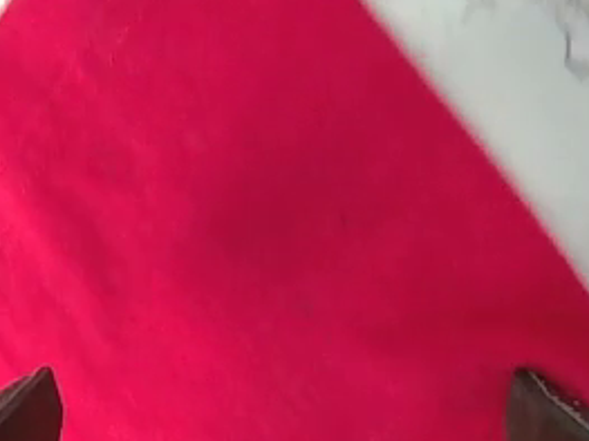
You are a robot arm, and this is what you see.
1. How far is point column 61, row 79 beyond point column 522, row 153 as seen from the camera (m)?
Approx. 0.028 m
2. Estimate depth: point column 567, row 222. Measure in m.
Approx. 0.146 m
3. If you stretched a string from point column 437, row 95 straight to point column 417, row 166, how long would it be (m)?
Approx. 0.013 m
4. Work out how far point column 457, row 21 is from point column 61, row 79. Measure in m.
Approx. 0.079 m
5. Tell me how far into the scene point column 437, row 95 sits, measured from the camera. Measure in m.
Approx. 0.150 m
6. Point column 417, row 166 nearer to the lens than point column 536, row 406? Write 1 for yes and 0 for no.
0
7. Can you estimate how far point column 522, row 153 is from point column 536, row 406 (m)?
Approx. 0.042 m
